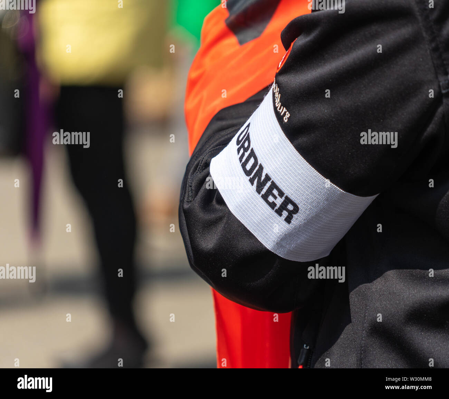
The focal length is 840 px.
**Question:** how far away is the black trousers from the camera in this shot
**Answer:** About 2.82 m from the camera.

